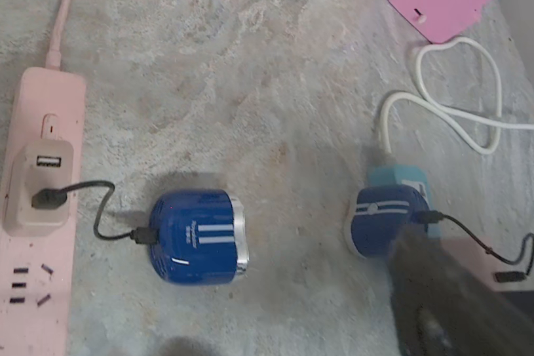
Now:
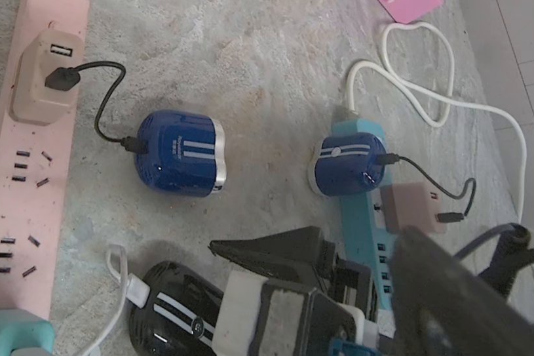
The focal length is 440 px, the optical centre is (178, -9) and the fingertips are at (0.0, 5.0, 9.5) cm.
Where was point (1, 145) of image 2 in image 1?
out of view
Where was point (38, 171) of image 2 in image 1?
[38, 288]
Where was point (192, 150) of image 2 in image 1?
[208, 235]
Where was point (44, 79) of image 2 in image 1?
[30, 199]
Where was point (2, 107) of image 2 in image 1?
out of view
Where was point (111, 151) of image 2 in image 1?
[121, 243]
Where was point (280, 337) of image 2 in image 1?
out of view
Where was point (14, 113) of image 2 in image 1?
[7, 228]
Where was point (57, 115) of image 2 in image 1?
[51, 230]
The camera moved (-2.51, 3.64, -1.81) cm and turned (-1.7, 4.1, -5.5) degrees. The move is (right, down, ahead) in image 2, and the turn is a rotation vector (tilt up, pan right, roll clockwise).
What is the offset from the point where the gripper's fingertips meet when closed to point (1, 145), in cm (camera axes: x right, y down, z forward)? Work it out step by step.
Match in image 1: out of view, so can't triangulate
Estimated depth: about 25.9 cm
Right of the camera: about -10.4 cm
Down from the camera: about 8.4 cm
From the fingertips = (right, down, depth) - fingertips = (-10.4, 8.4, 25.9) - (0.0, 5.0, 9.5) = (-10.4, 3.4, 16.4) cm
Between the fingers? no
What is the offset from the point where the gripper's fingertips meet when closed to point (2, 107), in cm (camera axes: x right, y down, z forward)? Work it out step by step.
Match in image 1: out of view, so can't triangulate
Estimated depth: about 26.9 cm
Right of the camera: about -10.7 cm
Down from the camera: about 6.6 cm
From the fingertips = (right, down, depth) - fingertips = (-10.7, 6.6, 26.9) - (0.0, 5.0, 9.5) = (-10.7, 1.6, 17.4) cm
Between the fingers? no
